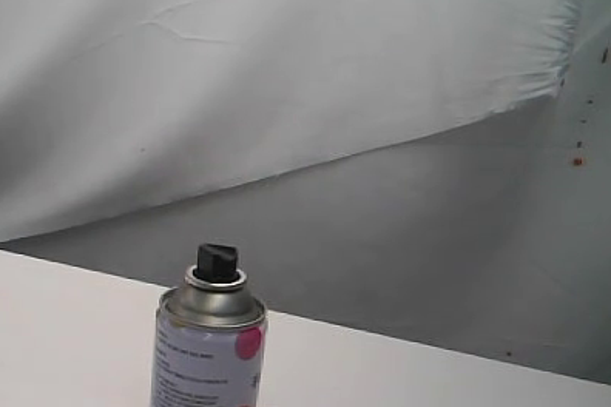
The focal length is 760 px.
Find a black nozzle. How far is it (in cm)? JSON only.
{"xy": [216, 258], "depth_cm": 39.5}
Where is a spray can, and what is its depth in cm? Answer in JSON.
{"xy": [209, 319], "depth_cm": 38.5}
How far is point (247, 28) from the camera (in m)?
0.916
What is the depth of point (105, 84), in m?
0.990
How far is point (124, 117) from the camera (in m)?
0.999
